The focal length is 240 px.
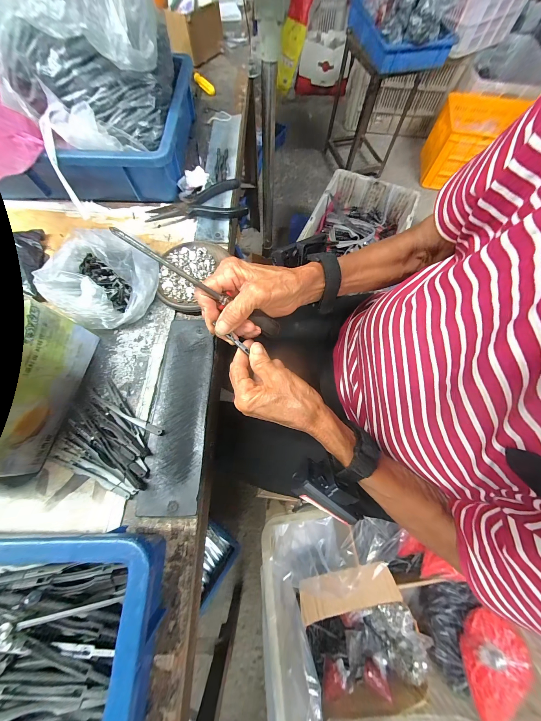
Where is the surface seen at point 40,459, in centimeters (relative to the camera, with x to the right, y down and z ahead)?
(-24.1, 10.4, 24.9)

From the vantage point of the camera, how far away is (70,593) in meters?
0.17

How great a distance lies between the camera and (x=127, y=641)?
0.15m

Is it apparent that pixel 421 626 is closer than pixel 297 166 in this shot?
Yes

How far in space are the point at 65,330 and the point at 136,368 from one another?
0.08m

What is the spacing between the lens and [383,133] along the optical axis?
1512 mm

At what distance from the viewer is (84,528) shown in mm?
233

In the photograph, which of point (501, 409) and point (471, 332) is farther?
point (471, 332)

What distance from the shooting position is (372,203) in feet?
3.35

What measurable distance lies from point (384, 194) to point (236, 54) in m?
0.69

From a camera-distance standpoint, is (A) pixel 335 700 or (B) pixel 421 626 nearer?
(A) pixel 335 700

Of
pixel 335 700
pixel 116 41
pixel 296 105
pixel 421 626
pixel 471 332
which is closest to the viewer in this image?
pixel 471 332

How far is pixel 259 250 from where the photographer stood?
1217mm

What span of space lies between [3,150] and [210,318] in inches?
13.81

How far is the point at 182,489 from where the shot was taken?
23.6 cm

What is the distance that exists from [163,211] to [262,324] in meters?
0.27

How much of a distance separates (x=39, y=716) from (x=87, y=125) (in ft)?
1.84

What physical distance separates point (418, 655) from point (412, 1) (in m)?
1.81

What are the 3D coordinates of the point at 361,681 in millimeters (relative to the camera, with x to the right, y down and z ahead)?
(206, 728, 538)

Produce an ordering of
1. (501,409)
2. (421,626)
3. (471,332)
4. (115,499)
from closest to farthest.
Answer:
(501,409) → (471,332) → (115,499) → (421,626)

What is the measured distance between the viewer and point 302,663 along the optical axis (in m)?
0.46

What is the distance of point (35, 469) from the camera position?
0.804 feet

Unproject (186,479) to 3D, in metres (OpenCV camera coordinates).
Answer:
(-0.084, 0.120, 0.240)
